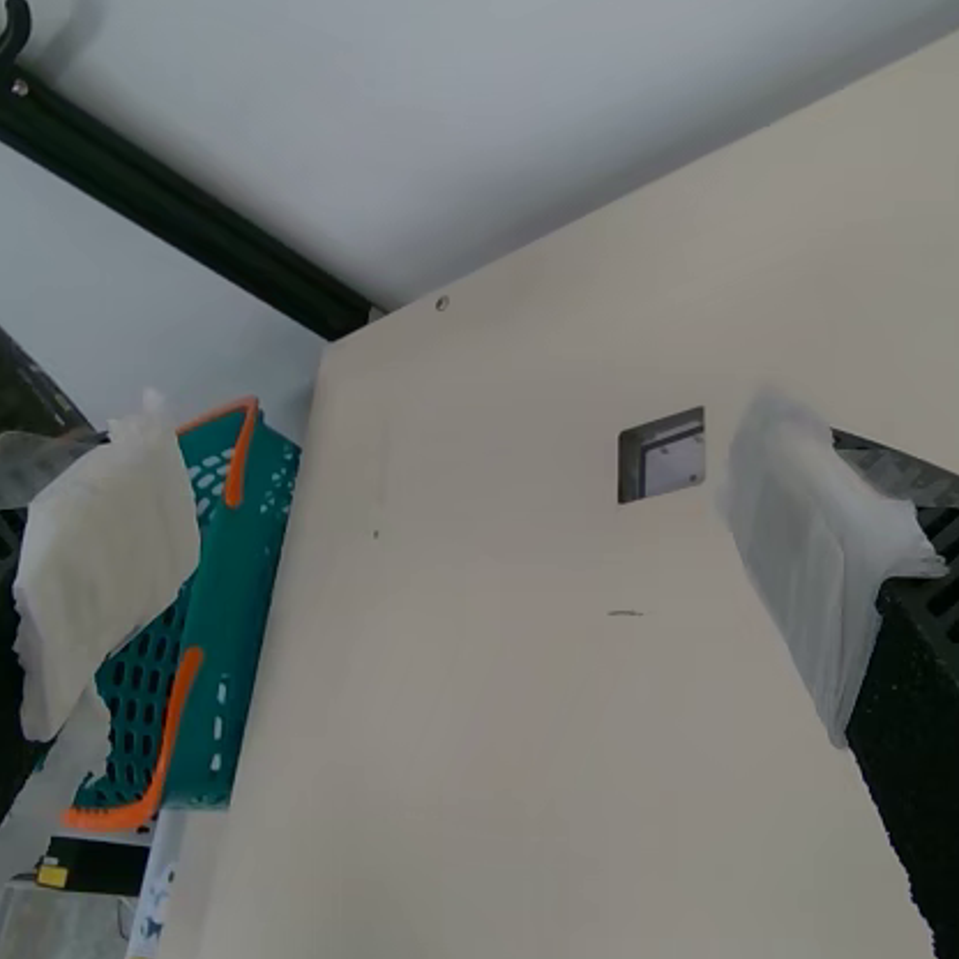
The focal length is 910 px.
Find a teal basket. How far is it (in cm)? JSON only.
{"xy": [176, 688], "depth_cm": 69.8}
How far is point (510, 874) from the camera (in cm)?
50.9
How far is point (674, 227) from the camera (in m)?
0.617
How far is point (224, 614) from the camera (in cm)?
75.1
